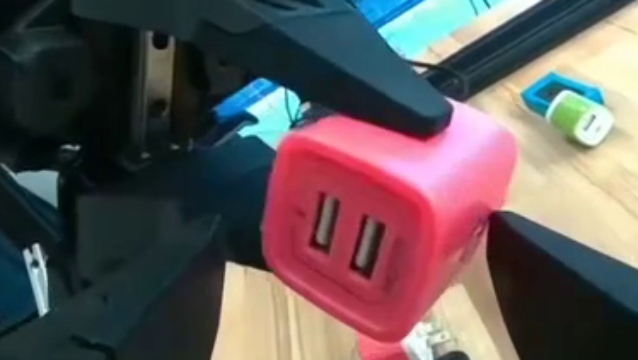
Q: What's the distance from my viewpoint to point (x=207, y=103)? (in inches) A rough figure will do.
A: approximately 6 inches
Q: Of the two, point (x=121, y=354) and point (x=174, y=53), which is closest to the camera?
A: point (x=121, y=354)
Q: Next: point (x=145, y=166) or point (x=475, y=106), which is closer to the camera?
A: point (x=145, y=166)
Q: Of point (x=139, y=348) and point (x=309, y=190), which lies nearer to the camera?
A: point (x=139, y=348)
